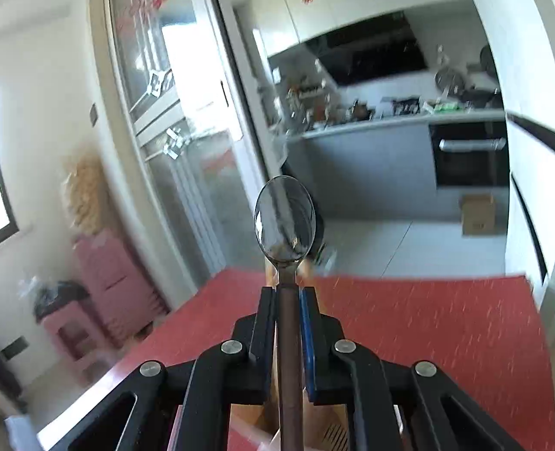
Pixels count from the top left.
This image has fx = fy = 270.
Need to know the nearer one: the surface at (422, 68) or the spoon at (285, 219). the spoon at (285, 219)
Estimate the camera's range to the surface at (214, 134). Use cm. roughly 65.9 cm
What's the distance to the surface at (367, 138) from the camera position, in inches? roughly 70.0 in
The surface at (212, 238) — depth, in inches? roughly 35.0 in
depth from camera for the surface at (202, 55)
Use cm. roughly 53.2 cm
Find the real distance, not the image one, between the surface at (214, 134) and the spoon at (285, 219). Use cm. roughly 59.7 cm
